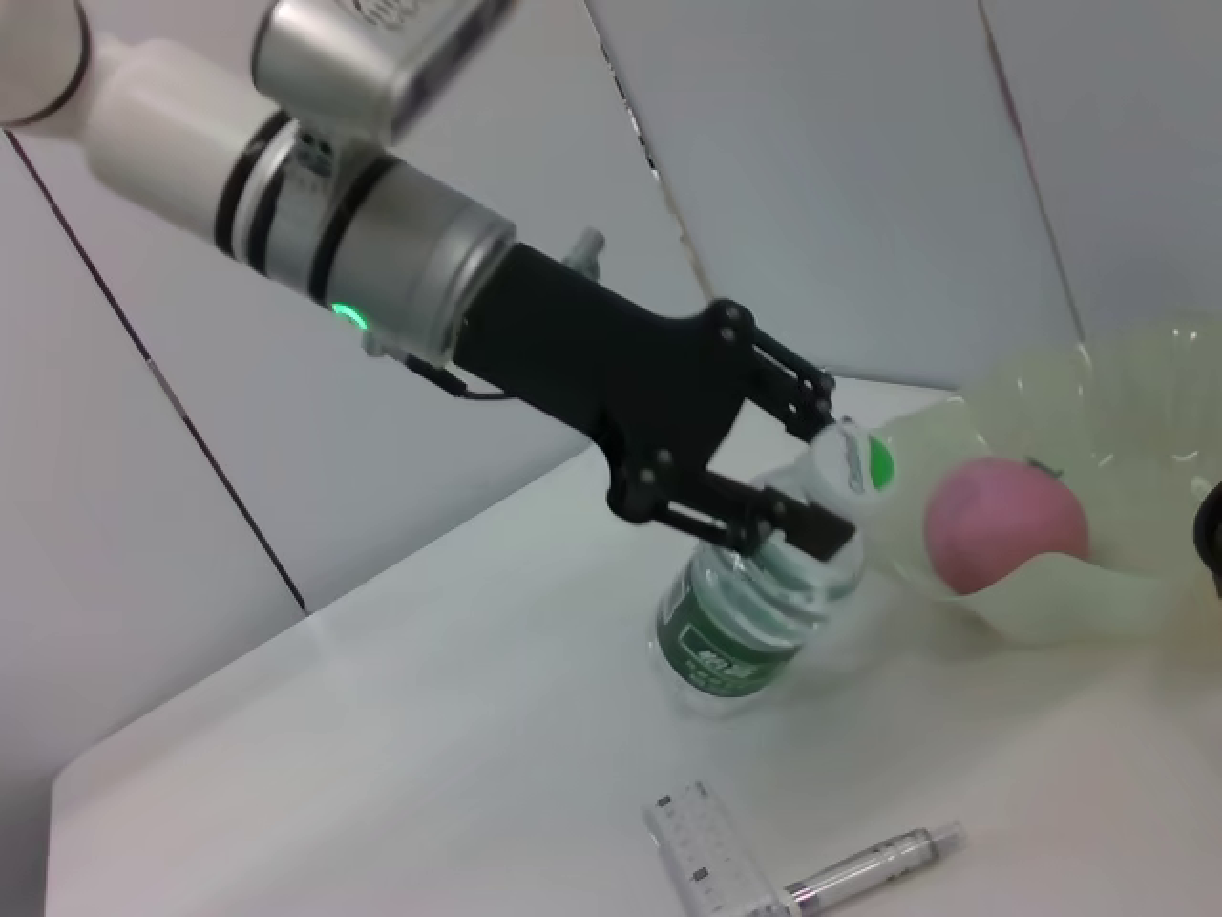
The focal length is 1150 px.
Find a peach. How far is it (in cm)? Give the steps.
Location: (1007, 520)
Edges: (925, 541), (1073, 496)
Size in pixels = √((1073 - 925)² + (541 - 496)²) = 155 px
Actual size ≈ 6.2 cm
Depth = focal length × actual size / size in pixels = 1150 × 6.2 / 155 = 46.0 cm
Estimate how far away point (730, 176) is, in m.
0.837
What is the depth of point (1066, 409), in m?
0.572
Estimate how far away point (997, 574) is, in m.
0.472
